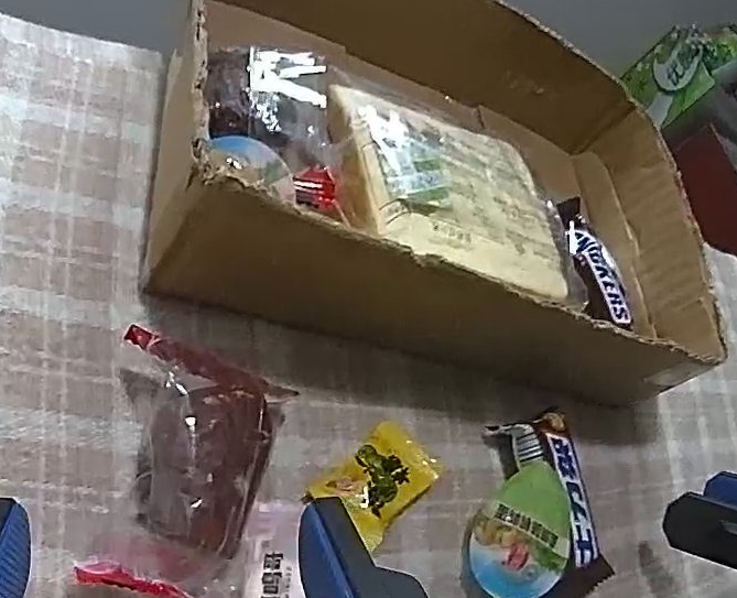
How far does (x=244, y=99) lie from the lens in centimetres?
21.9

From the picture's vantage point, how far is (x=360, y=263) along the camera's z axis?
0.619 ft

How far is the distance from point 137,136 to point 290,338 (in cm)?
9.3

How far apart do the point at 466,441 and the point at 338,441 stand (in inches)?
2.31

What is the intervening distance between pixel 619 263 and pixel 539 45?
0.120 m

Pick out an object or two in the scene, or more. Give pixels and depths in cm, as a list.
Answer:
- yellow candy (374,478): 21.0 cm
- cardboard box (399,291): 20.3 cm
- big pale cracker pack (454,192): 24.8 cm
- dark red snack (201,461): 15.8 cm
- round green packet (520,544): 22.3 cm
- small pink sachet (272,583): 18.0 cm

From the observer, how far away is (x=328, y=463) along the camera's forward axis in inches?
8.50

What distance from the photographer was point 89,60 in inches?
9.37

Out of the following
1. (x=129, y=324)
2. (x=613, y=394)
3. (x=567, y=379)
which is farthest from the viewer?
(x=613, y=394)

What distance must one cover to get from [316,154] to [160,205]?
2.41 inches

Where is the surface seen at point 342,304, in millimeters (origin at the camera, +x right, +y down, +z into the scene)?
(-8, 2, 212)

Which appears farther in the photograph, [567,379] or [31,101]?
[567,379]

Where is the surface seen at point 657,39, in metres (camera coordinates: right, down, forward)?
(0.448, -0.371, 0.888)

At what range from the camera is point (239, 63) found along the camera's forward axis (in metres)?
0.228

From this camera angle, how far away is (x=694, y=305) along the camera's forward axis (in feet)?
1.006

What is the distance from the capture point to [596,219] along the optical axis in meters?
0.373

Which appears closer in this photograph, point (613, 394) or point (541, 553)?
point (541, 553)

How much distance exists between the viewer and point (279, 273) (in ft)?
0.639
